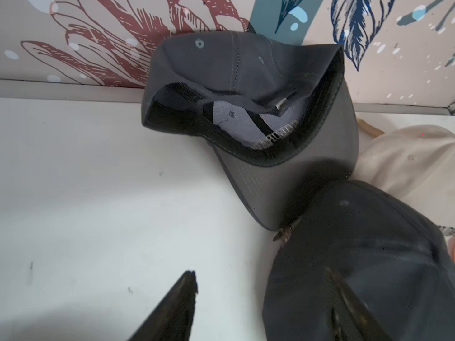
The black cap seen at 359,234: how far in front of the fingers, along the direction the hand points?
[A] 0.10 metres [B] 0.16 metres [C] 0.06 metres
[C]
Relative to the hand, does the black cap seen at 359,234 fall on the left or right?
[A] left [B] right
[B]
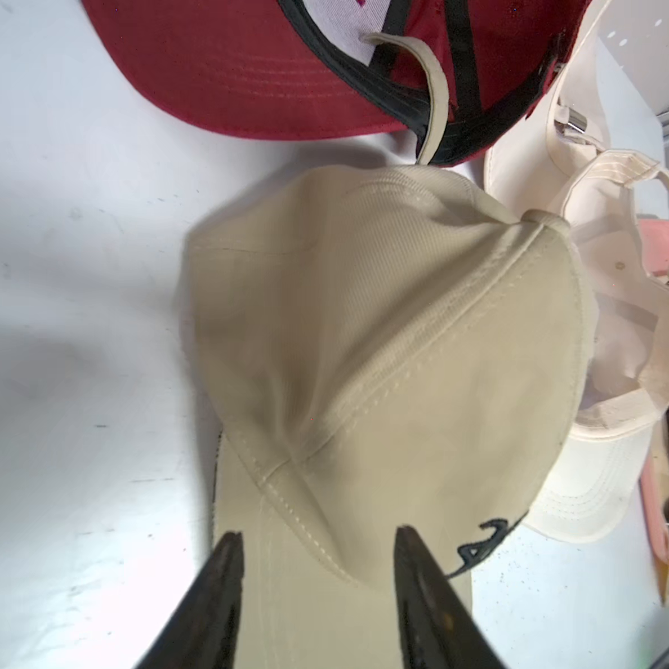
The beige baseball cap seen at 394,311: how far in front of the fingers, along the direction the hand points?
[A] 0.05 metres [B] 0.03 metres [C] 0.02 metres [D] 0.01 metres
[A]
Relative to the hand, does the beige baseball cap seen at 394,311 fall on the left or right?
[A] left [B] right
[B]
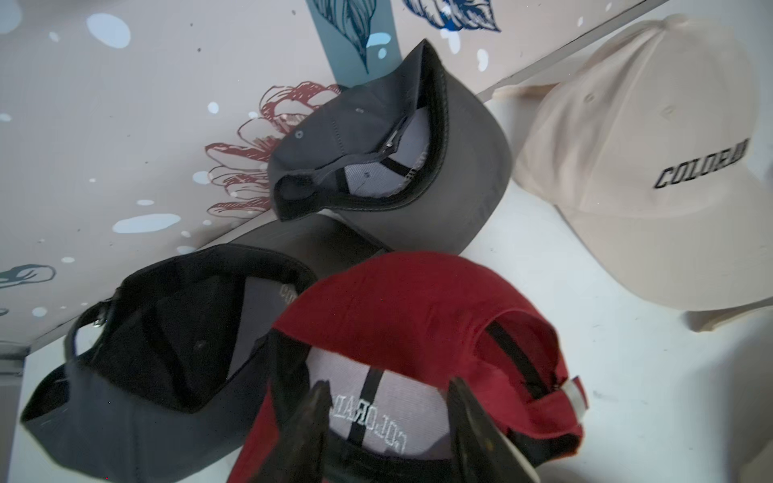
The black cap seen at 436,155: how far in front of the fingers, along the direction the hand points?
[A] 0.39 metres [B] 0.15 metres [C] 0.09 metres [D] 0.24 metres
[D]
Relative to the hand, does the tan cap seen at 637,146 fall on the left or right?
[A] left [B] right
[B]
